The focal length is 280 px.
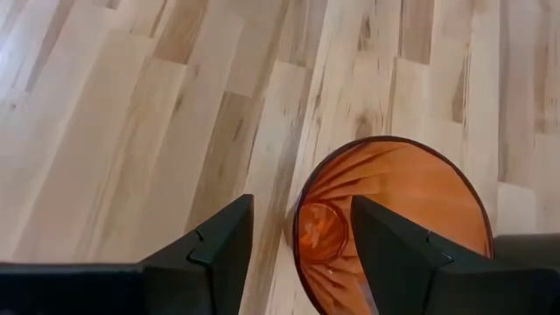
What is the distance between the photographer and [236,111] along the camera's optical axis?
0.302 metres

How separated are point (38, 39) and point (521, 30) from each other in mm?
572

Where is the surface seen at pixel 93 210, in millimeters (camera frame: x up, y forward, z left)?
(-48, 267, 180)

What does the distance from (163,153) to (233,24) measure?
16.7 cm

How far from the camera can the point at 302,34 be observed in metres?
0.330

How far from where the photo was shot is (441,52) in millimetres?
344

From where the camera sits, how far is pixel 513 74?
13.70 inches

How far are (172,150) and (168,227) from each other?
7.5 cm

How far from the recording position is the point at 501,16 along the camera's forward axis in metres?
0.366

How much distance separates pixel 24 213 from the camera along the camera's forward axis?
0.261 m

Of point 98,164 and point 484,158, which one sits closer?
point 98,164

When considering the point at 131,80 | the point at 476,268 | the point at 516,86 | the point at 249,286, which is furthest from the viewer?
the point at 516,86

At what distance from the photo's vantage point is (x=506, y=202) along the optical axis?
0.310 meters

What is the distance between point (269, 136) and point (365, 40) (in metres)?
0.166

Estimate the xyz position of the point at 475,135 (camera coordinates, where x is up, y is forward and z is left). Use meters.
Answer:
(0.028, 0.324, -0.224)

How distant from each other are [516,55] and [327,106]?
0.261m

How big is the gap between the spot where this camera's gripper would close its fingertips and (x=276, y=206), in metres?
0.179

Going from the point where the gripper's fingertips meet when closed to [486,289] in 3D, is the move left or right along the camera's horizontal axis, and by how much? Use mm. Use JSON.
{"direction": "right", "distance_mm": 23}

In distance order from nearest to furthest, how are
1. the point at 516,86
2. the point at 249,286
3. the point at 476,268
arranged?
the point at 476,268 < the point at 249,286 < the point at 516,86

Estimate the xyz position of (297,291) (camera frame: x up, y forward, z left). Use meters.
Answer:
(-0.127, 0.271, -0.015)

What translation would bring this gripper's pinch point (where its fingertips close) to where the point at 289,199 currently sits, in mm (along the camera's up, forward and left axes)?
(-22, 179, 3)

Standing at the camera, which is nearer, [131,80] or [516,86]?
[131,80]

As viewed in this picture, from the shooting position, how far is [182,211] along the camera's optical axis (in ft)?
0.905

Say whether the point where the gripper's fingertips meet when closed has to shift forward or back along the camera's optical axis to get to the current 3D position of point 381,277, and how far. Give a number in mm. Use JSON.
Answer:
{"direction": "back", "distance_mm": 27}

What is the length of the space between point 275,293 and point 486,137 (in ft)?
0.959

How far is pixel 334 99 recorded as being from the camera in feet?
1.037

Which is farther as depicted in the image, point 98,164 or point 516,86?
point 516,86
